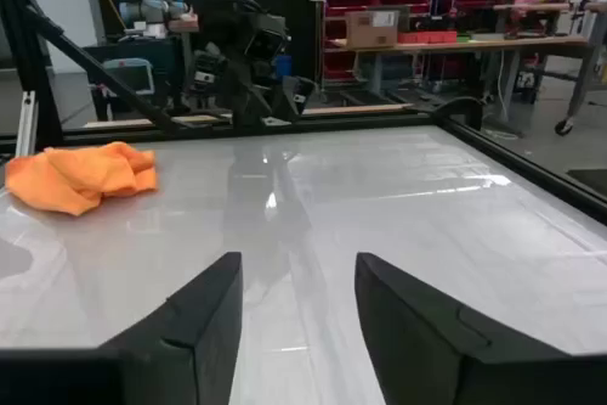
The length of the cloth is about 0.18 m.
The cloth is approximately 0.08 m in width.
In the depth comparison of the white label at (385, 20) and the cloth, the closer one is the cloth.
